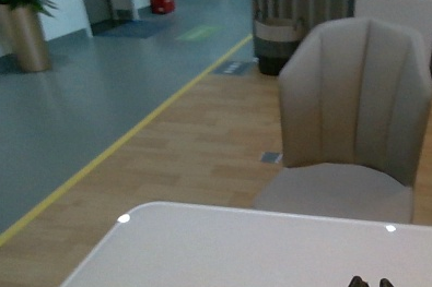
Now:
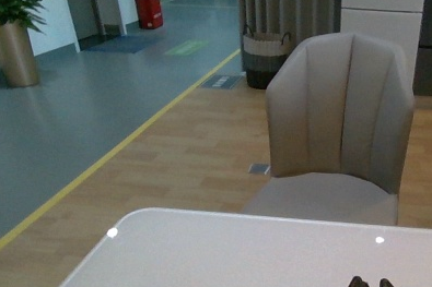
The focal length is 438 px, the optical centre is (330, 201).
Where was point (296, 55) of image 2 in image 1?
[310, 40]
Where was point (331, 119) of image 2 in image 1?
[346, 108]
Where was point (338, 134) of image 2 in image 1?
[352, 124]
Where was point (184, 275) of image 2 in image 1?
[190, 275]
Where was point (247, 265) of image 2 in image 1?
[257, 265]
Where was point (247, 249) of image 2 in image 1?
[258, 247]
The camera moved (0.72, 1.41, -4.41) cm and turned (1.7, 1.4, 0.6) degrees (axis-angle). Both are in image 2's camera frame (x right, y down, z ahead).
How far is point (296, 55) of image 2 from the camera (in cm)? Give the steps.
In image 1: (310, 40)
Lens distortion: small
With the camera's turn undone = (310, 40) rotated by (-1.7, -1.4, -0.6) degrees = (298, 55)
Shift in x = 298 − 296 = 2 px, too small to triangulate
Depth ≈ 141.4 cm
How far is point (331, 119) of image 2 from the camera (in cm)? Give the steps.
In image 1: (346, 108)
Lens distortion: small
With the camera's turn undone = (346, 108) rotated by (-1.7, -1.4, -0.6) degrees = (334, 121)
Shift in x = 334 − 331 = 3 px, too small to triangulate
Depth ≈ 149.6 cm
